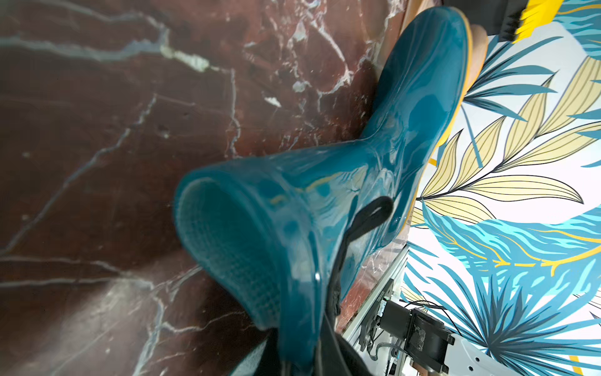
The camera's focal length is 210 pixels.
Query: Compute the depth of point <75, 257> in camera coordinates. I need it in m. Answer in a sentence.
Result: In this image, the depth of point <75, 257> is roughly 0.077 m.
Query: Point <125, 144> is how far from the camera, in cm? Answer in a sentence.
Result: The z-distance from the camera to point <125, 144> is 8.3 cm.
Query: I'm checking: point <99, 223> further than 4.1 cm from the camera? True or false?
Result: true
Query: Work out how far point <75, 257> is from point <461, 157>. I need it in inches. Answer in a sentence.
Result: Measured point to point, point <75, 257> and point <461, 157> are 31.4 in apart.
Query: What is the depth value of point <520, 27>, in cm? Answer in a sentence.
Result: The depth of point <520, 27> is 42.4 cm.
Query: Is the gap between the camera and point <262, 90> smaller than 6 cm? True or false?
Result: false
